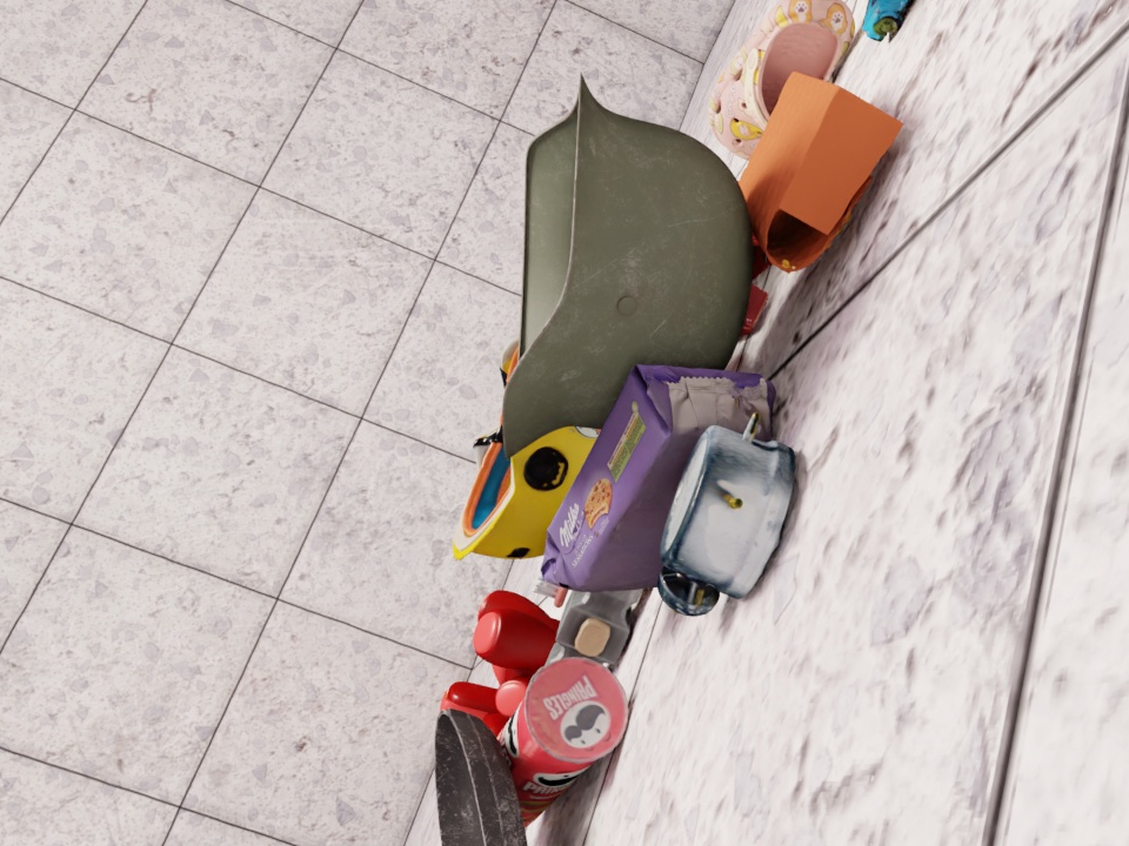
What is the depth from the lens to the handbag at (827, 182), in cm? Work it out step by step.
Edges: (862, 99), (770, 264)
Actual size parallel to the image plane: about 12.5 cm
Size in the image = sqrt((862 - 770)^2 + (264 - 99)^2) = 189 px
Focal length: about 1080 px
Depth = focal length * actual size / size in the image = 1080 * 12.5 / 189 = 71.4 cm
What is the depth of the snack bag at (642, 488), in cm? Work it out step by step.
Edges: (719, 369), (600, 591)
Actual size parallel to the image plane: about 16.3 cm
Size in the image = sqrt((719 - 600)^2 + (591 - 369)^2) = 252 px
Depth = focal length * actual size / size in the image = 1080 * 16.3 / 252 = 69.9 cm
